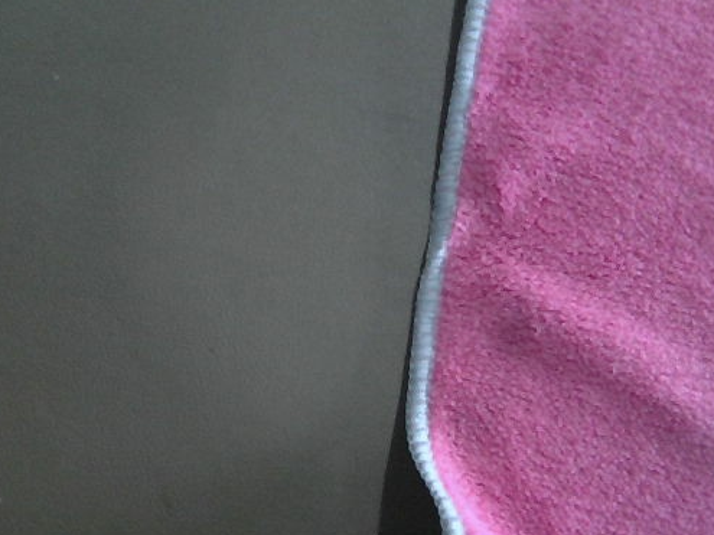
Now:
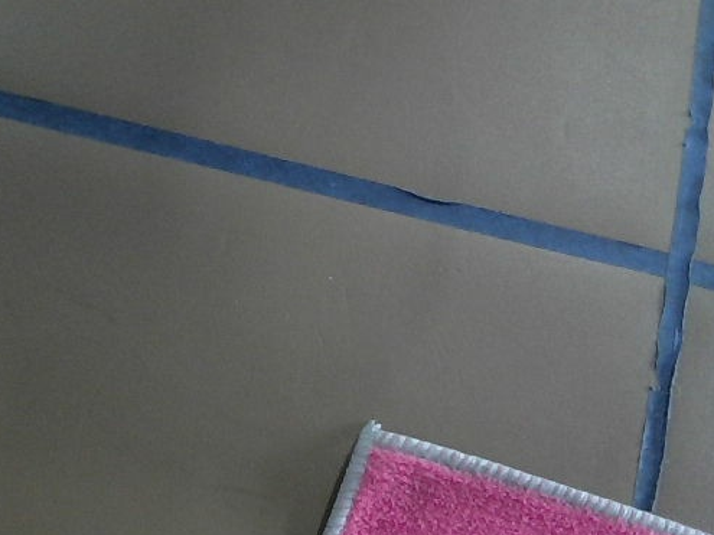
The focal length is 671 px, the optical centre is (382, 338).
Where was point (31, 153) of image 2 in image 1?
out of view
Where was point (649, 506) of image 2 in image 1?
out of view
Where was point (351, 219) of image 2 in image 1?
out of view
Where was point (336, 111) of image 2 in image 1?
out of view
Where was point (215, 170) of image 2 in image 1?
out of view
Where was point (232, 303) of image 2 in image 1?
out of view
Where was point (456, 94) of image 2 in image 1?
out of view
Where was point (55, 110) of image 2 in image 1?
out of view
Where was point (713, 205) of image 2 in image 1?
out of view
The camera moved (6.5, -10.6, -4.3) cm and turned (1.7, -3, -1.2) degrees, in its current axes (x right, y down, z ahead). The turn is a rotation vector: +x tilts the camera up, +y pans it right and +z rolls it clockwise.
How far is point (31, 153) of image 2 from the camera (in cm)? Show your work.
In image 1: out of view, so can't triangulate
Estimated depth ≈ 24.4 cm
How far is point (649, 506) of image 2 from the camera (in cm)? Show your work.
In image 1: out of view, so can't triangulate
Estimated depth ≈ 24.2 cm
